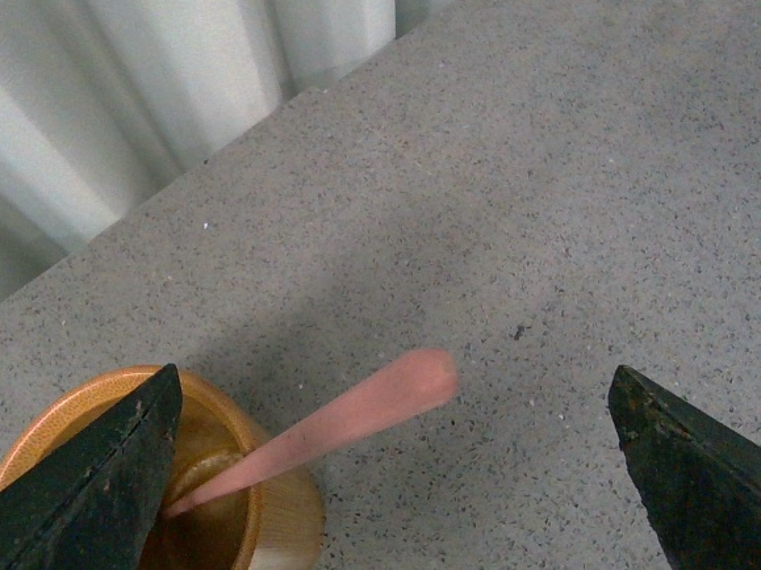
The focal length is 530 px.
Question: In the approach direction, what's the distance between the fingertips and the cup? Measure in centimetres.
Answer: 1.0cm.

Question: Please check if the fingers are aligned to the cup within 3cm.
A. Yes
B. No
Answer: B.

